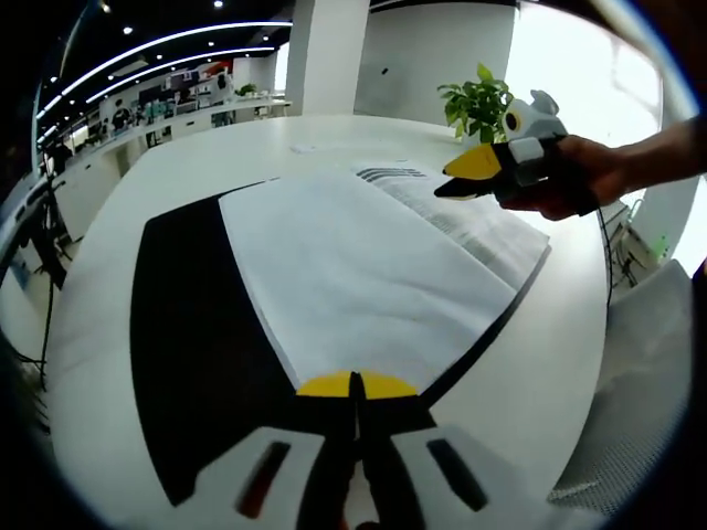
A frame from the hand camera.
Okay, the point at (274, 345) versus the point at (343, 147): which one's closer to the camera? Answer: the point at (274, 345)
Okay, the point at (520, 191) versus the point at (271, 352): which one's closer to the camera? Answer: the point at (271, 352)
Okay, the point at (403, 207) versus the point at (390, 284): which one's closer to the camera? Answer: the point at (390, 284)
From where this photo was taken, how far away is the point at (308, 276)? Answer: 173mm
How far would I have to move to get from the point at (403, 207) to the point at (520, 191) in a straight line? Answer: 134mm
Please estimate how far the point at (390, 284) lies from the point at (308, 276). Answer: 62mm
